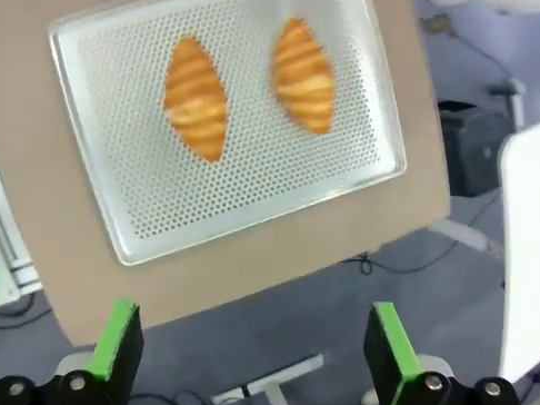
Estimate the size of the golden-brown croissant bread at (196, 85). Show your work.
Actual span ≈ 12.1 cm
Opposite edges: (192, 150), (199, 45)
Span in pixels = √((199 − 192)² + (150 − 45)²) = 105 px
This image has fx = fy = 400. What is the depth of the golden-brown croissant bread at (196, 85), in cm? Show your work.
Depth = focal length × actual span ÷ span in pixels = 400 × 12.1 ÷ 105 = 46.1 cm
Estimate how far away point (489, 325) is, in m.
1.924
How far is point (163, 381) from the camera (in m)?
1.517
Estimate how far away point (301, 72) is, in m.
0.451
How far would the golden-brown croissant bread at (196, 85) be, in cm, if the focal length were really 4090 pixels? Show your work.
Depth = focal length × actual span ÷ span in pixels = 4090 × 12.1 ÷ 105 = 471.3 cm
